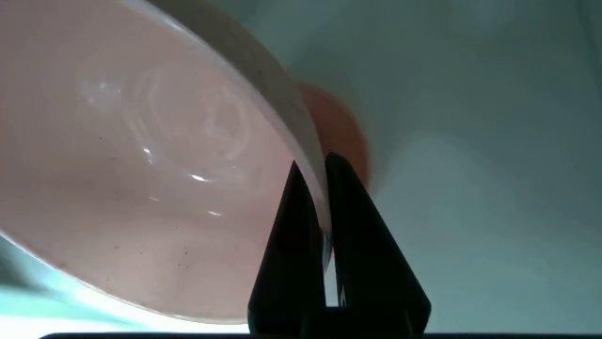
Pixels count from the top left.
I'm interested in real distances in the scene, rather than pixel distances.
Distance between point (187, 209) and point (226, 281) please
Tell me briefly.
approx 42 mm
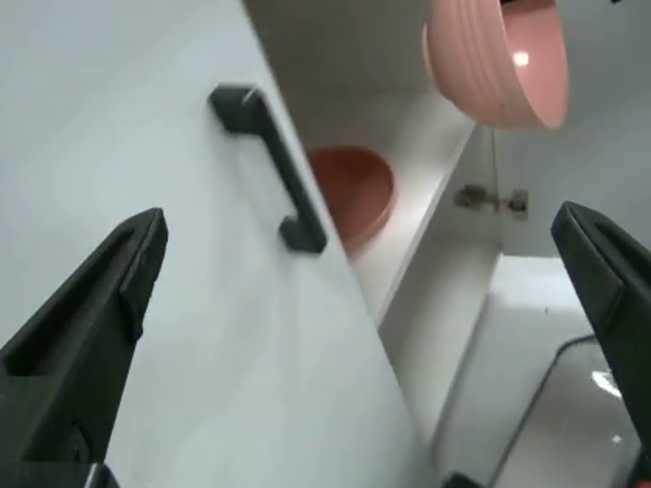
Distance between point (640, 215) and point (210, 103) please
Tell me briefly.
approx 627 mm
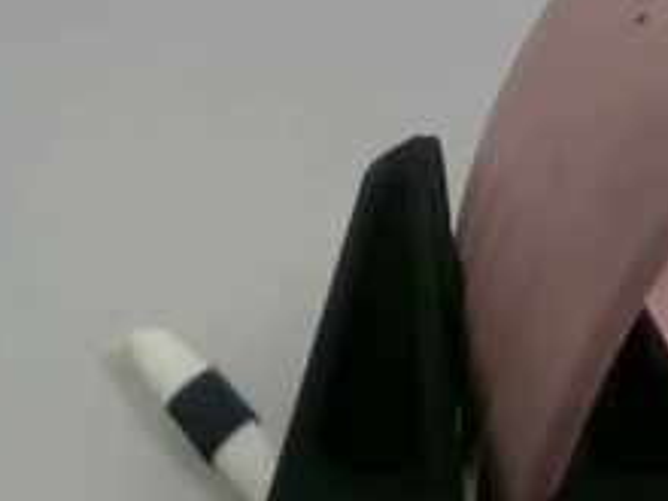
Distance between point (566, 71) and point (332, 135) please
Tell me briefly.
approx 351 mm
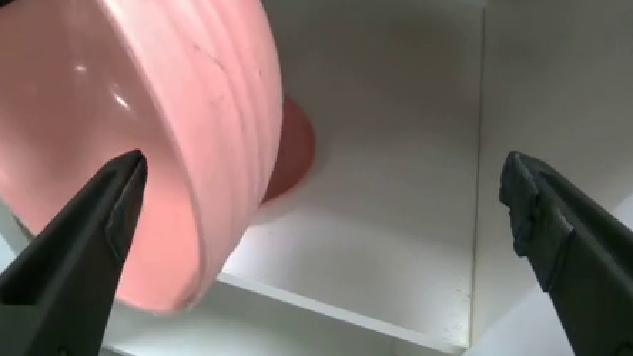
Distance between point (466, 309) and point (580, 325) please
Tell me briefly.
approx 260 mm
